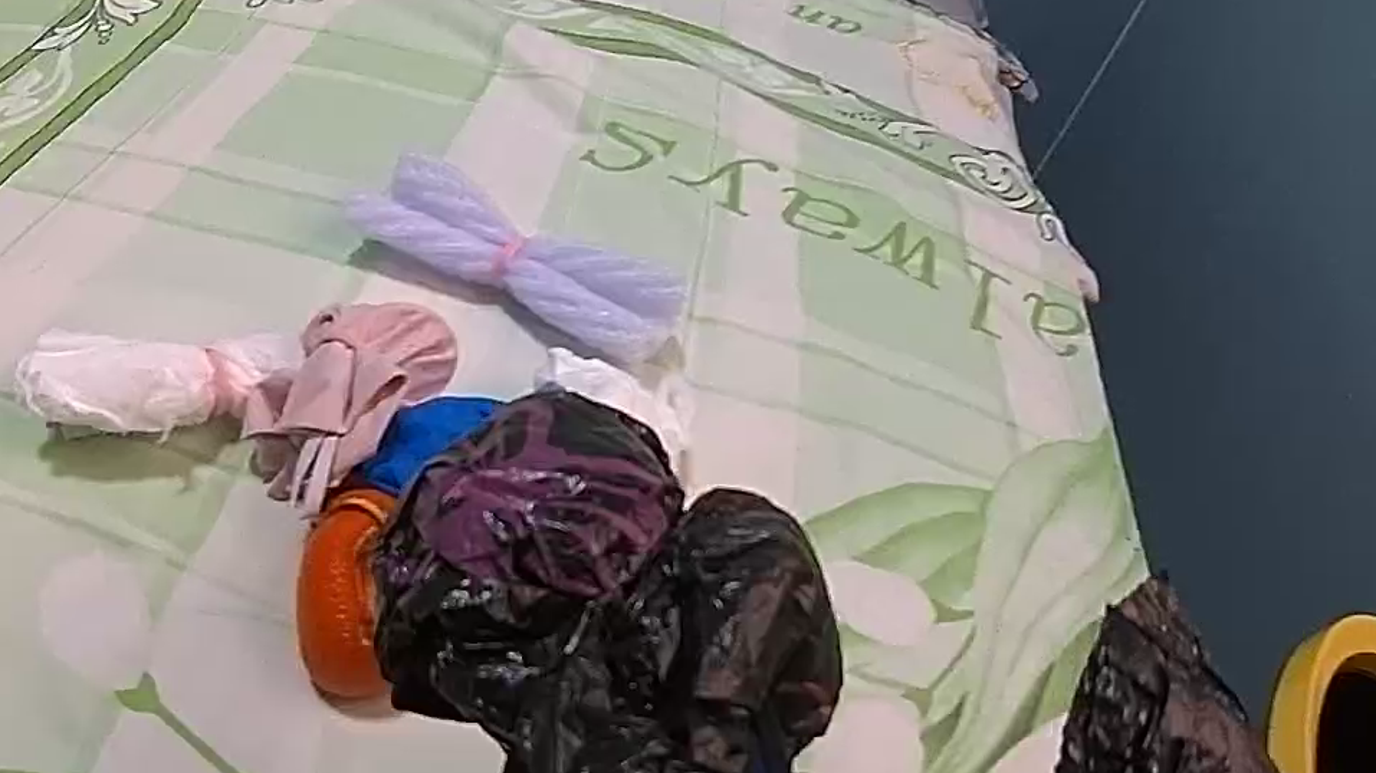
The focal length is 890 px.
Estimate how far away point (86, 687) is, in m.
0.225
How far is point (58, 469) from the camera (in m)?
0.265
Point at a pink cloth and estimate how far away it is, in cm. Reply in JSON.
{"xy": [315, 420], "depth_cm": 26.5}
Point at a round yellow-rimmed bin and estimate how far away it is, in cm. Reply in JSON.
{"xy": [1369, 724], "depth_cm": 34.8}
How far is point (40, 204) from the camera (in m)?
0.345
